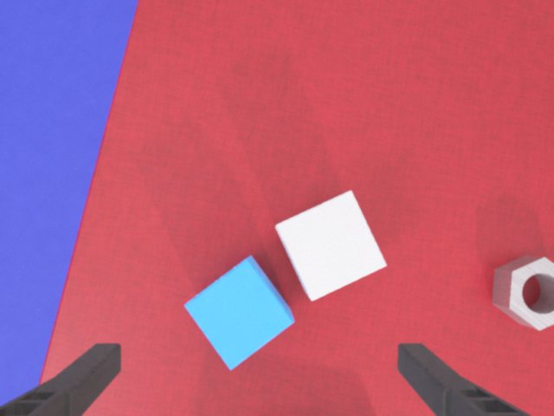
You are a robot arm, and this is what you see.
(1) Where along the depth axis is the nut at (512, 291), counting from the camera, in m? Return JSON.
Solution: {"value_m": 0.256}
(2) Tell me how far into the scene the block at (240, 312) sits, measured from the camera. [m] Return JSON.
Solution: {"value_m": 0.229}
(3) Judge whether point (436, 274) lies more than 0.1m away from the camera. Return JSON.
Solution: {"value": true}
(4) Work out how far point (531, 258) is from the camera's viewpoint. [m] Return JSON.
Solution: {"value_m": 0.266}
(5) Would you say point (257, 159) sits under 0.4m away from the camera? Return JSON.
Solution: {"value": true}
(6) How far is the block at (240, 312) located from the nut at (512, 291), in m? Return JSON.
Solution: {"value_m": 0.166}
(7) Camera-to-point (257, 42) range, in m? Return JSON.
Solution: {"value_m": 0.285}
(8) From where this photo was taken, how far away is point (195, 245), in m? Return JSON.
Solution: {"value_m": 0.274}
